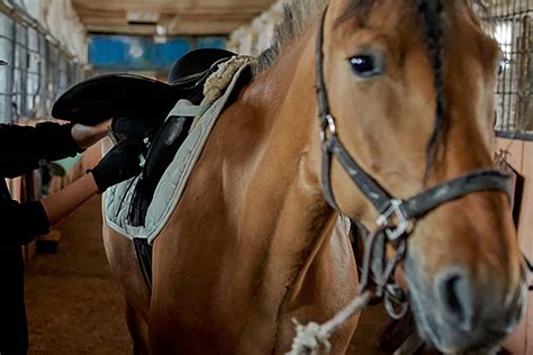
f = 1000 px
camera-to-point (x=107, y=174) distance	239 centimetres
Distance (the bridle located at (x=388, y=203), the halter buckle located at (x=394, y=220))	3 centimetres
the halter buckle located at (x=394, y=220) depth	175 centimetres
